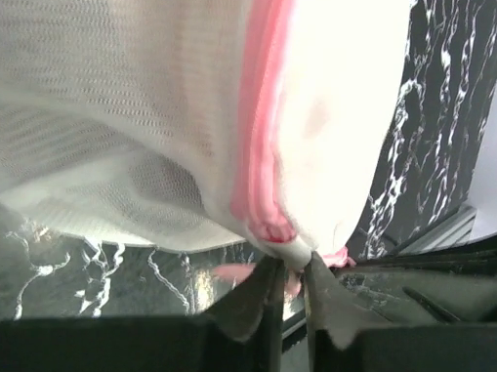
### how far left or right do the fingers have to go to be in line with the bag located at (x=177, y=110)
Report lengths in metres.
It comes to 0.037 metres left.

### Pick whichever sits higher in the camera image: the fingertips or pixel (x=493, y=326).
In the camera image, the fingertips appear higher than pixel (x=493, y=326).

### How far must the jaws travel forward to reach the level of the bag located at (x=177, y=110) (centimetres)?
Around 1.7 centimetres forward.

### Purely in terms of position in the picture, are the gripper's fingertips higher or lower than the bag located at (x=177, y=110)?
In the picture, the gripper's fingertips appear lower than the bag located at (x=177, y=110).

